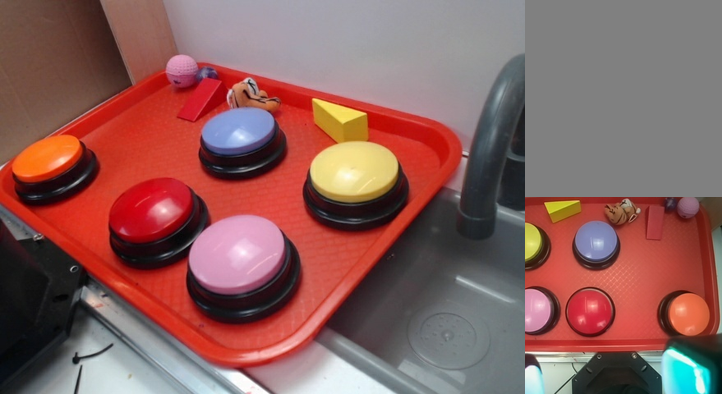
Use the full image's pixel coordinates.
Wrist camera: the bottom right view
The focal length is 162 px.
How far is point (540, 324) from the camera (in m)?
0.258
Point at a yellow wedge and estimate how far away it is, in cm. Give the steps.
Position in the image: (563, 210)
Endpoints: (548, 213), (578, 200)
Size in pixels = sqrt((578 - 548)^2 + (213 - 200)^2) = 33 px
Actual size: about 6.0 cm
Distance = focal length * actual size / size in pixels = 162 * 6.0 / 33 = 29.5 cm
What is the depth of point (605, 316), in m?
0.261
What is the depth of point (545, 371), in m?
0.283
